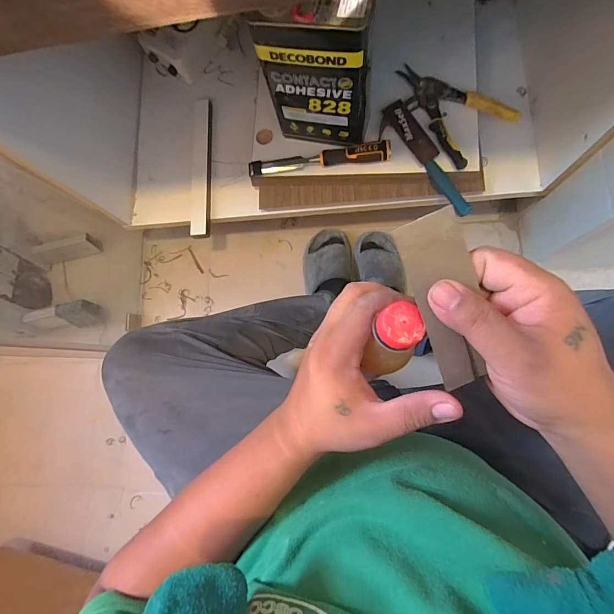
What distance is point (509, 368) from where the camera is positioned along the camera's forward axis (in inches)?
7.50

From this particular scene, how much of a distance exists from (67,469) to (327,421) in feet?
3.148

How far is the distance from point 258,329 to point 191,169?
41.1 centimetres

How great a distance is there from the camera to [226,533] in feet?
0.933

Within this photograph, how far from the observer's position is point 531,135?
2.229 ft

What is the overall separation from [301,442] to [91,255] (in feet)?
3.137

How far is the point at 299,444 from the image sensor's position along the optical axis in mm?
265

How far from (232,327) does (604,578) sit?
50.1cm

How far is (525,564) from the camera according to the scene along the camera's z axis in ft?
0.711

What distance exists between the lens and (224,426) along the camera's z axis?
1.476ft

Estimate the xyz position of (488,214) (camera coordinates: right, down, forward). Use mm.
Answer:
(430, -219, 828)

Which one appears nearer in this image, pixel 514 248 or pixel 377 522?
pixel 377 522

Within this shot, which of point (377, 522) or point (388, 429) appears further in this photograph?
point (377, 522)

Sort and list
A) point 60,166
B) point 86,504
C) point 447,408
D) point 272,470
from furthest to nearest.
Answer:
point 86,504, point 60,166, point 272,470, point 447,408

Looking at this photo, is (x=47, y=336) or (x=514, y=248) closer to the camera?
(x=514, y=248)

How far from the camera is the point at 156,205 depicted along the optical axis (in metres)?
0.776

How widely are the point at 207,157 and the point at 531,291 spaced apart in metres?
0.731

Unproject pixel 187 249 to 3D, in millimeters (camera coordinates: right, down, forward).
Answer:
(-310, -150, 909)

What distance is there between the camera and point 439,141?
0.653 metres

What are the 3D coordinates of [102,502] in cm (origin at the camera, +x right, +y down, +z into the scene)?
(-50.4, 48.2, 86.1)

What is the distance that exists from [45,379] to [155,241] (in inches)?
18.29

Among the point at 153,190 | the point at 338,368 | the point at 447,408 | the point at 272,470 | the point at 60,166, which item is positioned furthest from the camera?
the point at 153,190

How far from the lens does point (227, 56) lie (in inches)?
32.06
